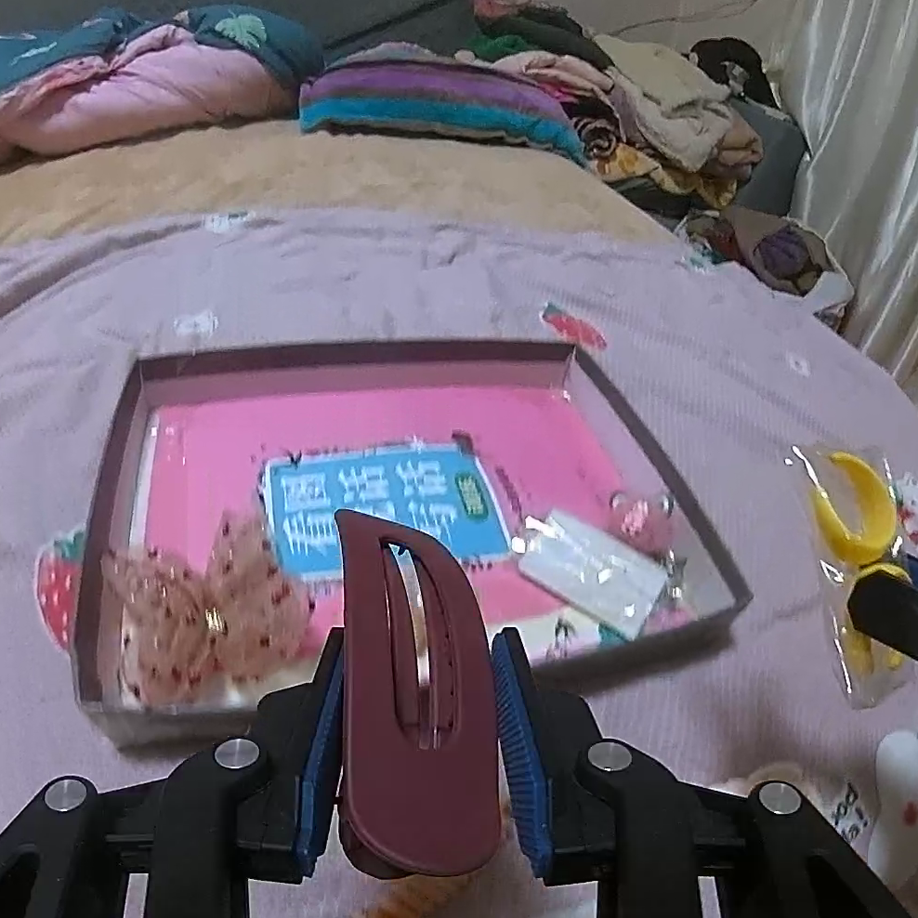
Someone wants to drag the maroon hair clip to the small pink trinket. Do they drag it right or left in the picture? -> Right
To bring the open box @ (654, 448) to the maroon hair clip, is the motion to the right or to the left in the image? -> Left
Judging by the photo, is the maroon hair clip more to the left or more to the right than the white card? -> Left
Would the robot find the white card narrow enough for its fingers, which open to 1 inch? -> Nope
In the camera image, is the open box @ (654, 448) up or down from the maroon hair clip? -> Up
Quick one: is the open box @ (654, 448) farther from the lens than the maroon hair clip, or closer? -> Farther
